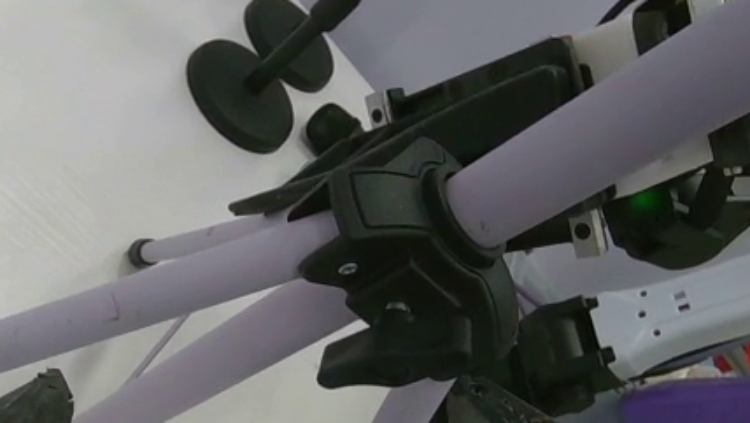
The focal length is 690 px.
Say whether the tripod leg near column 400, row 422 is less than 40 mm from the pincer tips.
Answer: No.
